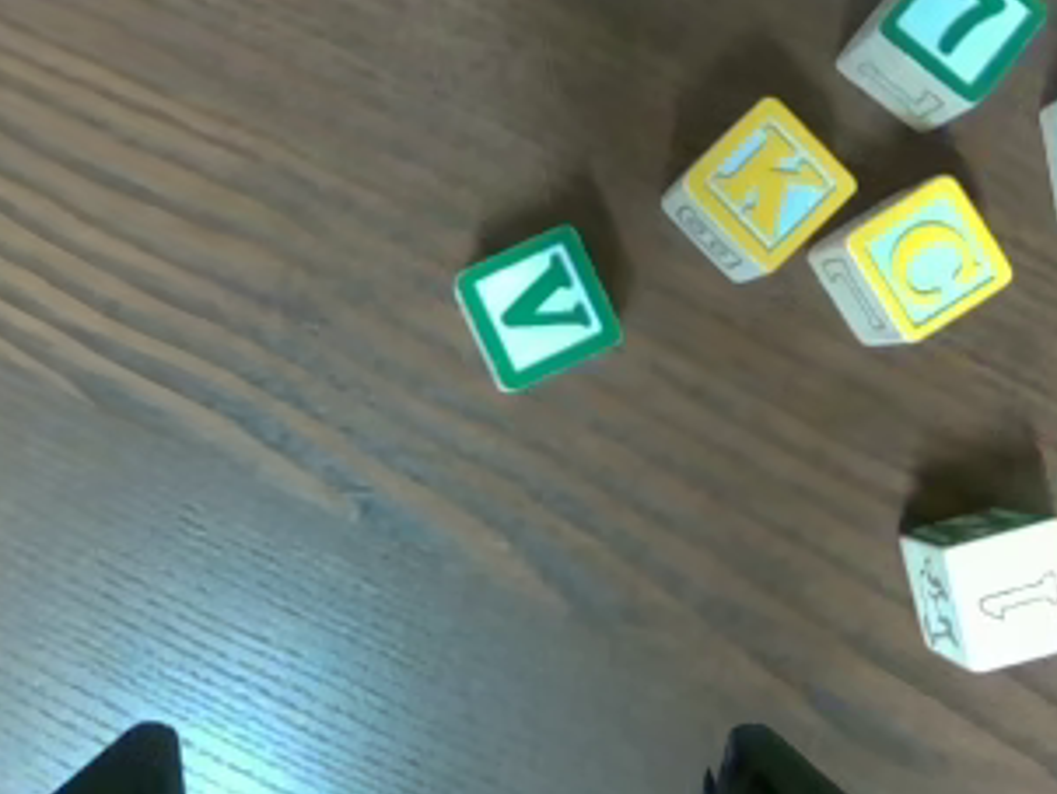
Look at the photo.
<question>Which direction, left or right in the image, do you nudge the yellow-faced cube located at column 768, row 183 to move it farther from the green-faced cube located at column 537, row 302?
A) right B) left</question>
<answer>A</answer>
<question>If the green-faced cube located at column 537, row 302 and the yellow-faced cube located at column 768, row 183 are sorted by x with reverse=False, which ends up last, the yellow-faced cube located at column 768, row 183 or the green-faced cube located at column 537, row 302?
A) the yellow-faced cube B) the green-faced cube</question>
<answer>A</answer>
